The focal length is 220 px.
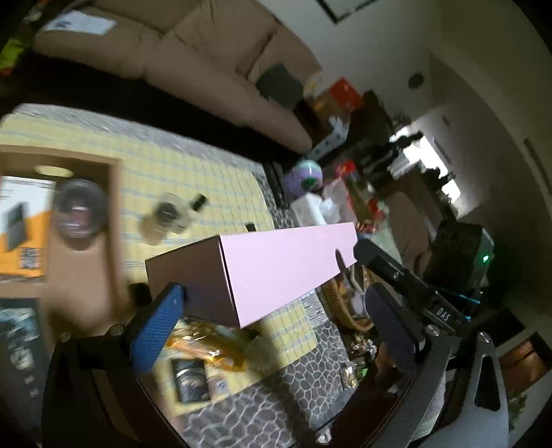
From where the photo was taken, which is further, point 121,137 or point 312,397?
point 312,397

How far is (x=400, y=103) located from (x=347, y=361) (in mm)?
3404

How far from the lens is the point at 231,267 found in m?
0.090

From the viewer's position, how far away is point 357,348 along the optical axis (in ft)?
2.000

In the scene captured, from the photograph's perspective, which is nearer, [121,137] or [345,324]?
[121,137]

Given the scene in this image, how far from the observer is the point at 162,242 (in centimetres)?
34.1

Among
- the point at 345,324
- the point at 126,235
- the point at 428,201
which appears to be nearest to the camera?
the point at 126,235

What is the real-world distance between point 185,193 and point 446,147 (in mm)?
4163

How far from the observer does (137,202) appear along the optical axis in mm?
330

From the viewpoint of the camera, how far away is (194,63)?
2.580 ft

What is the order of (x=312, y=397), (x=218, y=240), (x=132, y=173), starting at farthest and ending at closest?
(x=312, y=397) > (x=132, y=173) > (x=218, y=240)

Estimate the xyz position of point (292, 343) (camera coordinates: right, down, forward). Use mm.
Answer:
(39, 278, 445)

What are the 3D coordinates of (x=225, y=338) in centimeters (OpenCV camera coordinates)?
(-8.5, 19.4, 32.1)

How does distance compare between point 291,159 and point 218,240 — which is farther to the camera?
point 291,159

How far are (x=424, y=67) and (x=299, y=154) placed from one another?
8.273 ft

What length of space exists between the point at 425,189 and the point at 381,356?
216.5 centimetres

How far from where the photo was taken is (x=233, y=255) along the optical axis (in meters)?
0.093

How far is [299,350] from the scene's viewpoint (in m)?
0.448

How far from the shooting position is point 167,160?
1.405ft

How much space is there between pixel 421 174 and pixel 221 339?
2307 mm

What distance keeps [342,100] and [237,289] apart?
2.350 metres

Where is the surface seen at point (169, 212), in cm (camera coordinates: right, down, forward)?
(-15.2, -1.6, 28.2)

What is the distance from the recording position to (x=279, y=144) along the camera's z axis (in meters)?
1.359
